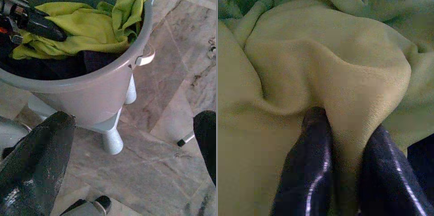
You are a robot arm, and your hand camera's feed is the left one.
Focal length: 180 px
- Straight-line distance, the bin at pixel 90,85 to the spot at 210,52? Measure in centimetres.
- 95.3 centimetres
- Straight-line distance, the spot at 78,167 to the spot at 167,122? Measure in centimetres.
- 45.2 centimetres
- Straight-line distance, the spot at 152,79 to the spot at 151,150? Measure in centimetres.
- 37.3 centimetres
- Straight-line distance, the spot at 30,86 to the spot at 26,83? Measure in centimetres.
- 0.8 centimetres
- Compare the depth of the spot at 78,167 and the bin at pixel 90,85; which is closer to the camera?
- the bin at pixel 90,85
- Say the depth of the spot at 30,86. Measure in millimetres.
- 272 millimetres
